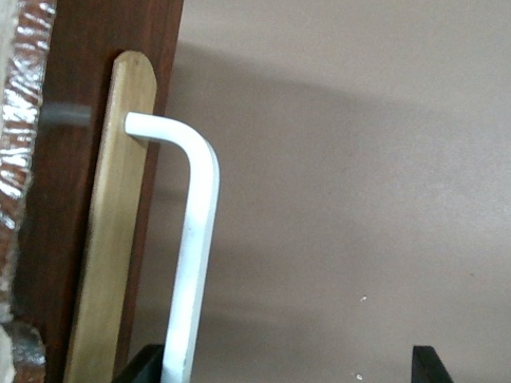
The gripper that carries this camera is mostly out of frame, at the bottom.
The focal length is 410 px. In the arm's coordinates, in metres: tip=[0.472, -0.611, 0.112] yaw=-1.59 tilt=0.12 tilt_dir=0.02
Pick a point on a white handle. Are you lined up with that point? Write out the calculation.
White handle: pixel (150, 128)
Going straight down, the gripper lands at: (303, 308)
Offset right in the image ~ -0.043 m
Offset up in the image ~ 0.090 m
Image right, in the arm's axes = (cos(yaw), sin(yaw)) = (cos(-1.59), sin(-1.59)) = (-0.019, -1.000)
Image up, in the arm's axes = (-sin(yaw), cos(yaw)) = (1.000, -0.019)
Move = offset right * image right + offset up * image up = -0.043 * (-0.019, -1.000) + 0.090 * (1.000, -0.019) = (0.091, 0.041) m
Goal = tip + move = (0.472, -0.611) + (0.091, 0.041) = (0.563, -0.570) m
Distance to move = sqrt(0.091**2 + 0.041**2) = 0.100 m
Lined up (within 0.02 m)? 0.100 >= 0.02, so no
